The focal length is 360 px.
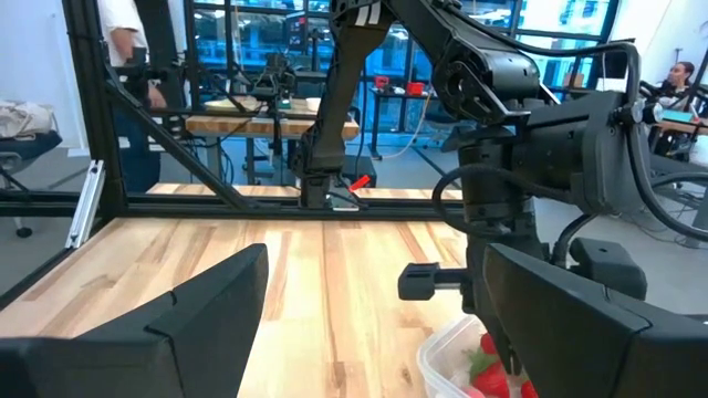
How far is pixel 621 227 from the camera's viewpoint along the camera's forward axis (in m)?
2.93

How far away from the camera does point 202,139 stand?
166.7 centimetres

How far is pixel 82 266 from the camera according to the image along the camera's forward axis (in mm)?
495

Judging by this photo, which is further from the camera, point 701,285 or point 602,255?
point 701,285

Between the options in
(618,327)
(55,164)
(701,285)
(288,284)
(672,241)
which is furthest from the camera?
(55,164)

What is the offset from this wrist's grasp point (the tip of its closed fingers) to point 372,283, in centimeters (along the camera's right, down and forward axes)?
(1.8, 10.4, 39.6)

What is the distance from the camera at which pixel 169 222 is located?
2.099 ft

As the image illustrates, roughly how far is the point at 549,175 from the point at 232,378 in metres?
0.23

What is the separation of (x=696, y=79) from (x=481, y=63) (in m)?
4.47

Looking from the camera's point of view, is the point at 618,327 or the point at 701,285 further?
the point at 701,285

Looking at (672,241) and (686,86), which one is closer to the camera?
(672,241)

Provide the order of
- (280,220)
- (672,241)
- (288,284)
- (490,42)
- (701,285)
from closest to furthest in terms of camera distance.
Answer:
(490,42) < (288,284) < (280,220) < (701,285) < (672,241)

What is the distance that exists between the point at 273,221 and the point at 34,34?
3.63m

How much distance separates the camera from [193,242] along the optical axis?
1.906 feet

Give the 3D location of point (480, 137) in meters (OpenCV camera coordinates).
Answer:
(0.103, -0.047, 0.289)

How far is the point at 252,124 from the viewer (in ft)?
5.30

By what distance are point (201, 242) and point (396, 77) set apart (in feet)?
13.32

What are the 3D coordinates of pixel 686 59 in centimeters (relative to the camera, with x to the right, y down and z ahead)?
(321.7, -131.5, 343.0)

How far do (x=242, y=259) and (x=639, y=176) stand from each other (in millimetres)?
247

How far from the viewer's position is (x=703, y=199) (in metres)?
2.64

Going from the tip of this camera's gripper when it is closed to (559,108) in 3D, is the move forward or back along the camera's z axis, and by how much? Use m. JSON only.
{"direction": "forward", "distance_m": 0.134}

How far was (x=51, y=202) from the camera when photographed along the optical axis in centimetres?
64.3

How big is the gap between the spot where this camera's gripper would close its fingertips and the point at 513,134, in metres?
0.21

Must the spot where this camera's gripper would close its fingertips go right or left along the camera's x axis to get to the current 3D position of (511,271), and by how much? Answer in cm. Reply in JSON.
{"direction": "right", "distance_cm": 3.1}

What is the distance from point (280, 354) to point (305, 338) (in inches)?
1.36

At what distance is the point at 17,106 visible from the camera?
209.8cm

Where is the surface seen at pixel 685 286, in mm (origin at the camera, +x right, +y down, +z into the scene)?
(2009, 549, 2147)
